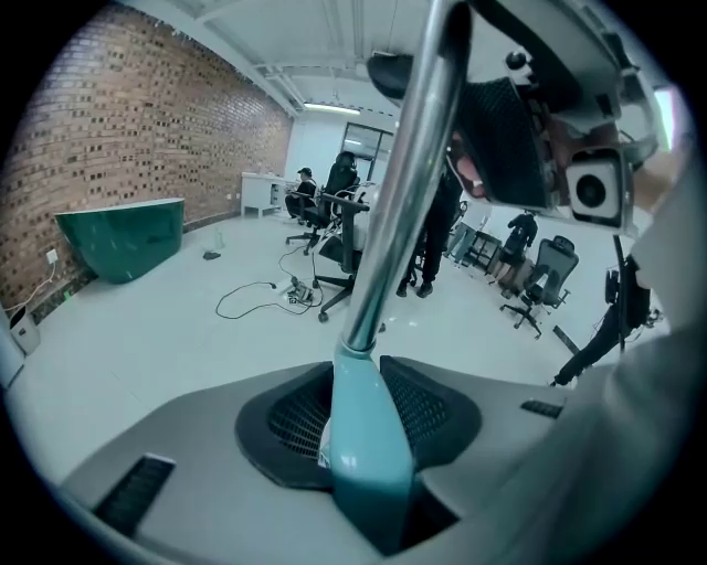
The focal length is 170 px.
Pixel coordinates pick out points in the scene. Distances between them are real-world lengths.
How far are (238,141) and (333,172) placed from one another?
2.170 m

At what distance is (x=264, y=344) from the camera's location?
76.5cm

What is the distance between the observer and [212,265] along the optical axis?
3.949ft

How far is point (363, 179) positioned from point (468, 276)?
11.493 feet

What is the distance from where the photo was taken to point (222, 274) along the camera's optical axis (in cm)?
114.2

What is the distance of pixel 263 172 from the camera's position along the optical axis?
2.967 m

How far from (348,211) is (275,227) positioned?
2.141 m

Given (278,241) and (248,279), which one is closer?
(248,279)

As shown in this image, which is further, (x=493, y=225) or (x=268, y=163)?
(x=493, y=225)

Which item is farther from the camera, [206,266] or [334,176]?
[334,176]

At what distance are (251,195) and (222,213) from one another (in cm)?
64.3

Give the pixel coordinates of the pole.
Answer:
(403,188)

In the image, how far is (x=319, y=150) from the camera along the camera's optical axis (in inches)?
142.14

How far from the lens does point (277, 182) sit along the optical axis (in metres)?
2.895

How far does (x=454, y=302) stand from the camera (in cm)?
168.4

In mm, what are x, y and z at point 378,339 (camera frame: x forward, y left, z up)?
(1008, -139, -387)

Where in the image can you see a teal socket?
(365, 441)

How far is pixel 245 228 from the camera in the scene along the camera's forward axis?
2123 mm

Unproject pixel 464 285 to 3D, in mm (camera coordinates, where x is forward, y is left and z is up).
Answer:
(2242, -1623, -106)
